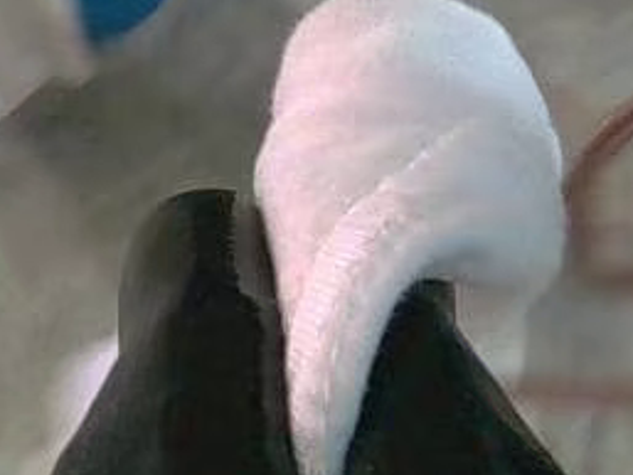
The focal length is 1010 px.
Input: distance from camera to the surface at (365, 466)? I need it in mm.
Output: Approximately 61 mm
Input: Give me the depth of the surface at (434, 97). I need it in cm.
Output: Approximately 8.5 cm
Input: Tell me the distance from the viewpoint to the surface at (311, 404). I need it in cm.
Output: Approximately 6.3 cm
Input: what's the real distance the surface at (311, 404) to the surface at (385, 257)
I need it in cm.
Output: Approximately 1.2 cm
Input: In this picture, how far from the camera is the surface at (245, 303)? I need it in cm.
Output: Approximately 6.7 cm
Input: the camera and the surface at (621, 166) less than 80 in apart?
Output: Yes
